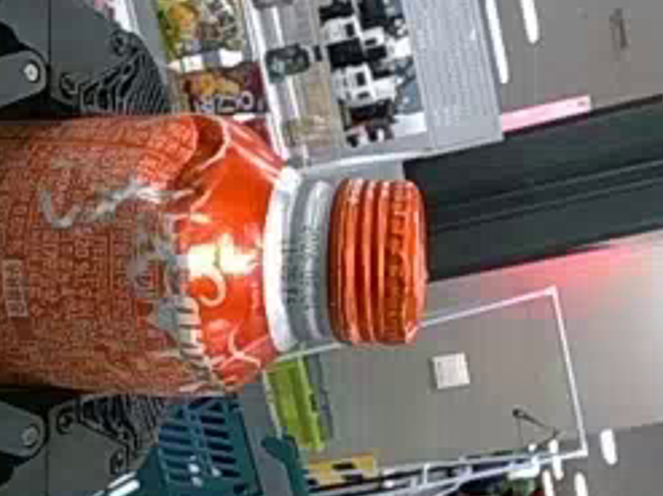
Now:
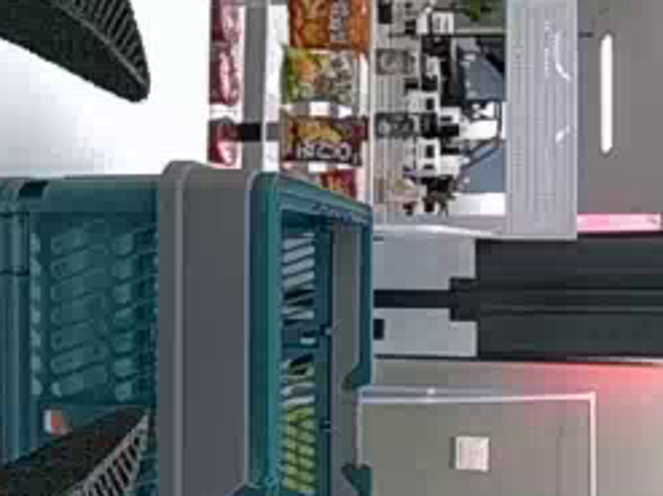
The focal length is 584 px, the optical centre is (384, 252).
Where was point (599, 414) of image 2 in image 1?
[564, 306]
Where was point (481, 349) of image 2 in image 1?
[432, 272]
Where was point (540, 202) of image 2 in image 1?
[459, 109]
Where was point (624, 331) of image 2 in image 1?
[567, 221]
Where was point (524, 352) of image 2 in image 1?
[475, 264]
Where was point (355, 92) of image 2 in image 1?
[243, 34]
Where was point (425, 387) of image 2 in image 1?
hidden
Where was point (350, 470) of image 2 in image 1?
[271, 444]
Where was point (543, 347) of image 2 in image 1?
[492, 255]
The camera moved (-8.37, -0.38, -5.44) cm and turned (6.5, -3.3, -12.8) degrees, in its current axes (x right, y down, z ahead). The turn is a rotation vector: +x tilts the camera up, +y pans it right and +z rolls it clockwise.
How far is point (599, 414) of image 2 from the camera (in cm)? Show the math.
In image 1: (564, 306)
Lens distortion: small
Without the rotation = (564, 306) rotated by (-6.5, 3.3, 12.8) degrees = (581, 419)
Parallax in x = 581 − 599 = -18 px
Pixels from centre = 581 − 384 = 197 px
Depth = (focal length × move right − pixels from centre × move ahead) / parallax = (584 × (-8.37) − 197 × (-5.44)) / (-18) = (-4888.08 − (-1071.68)) / (-18) = -3816.4 / (-18) = 212.0 cm
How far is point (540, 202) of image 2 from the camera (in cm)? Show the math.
In image 1: (459, 109)
Lens distortion: small
Without the rotation = (459, 109) rotated by (-6.5, 3.3, 12.8) degrees = (514, 200)
Parallax in x = 514 − 540 = -26 px
Pixels from centre = 514 − 384 = 130 px
Depth = (focal length × move right − pixels from centre × move ahead) / parallax = (584 × (-8.37) − 130 × (-5.44)) / (-26) = (-4888.08 − (-707.2)) / (-26) = -4180.88 / (-26) = 160.8 cm
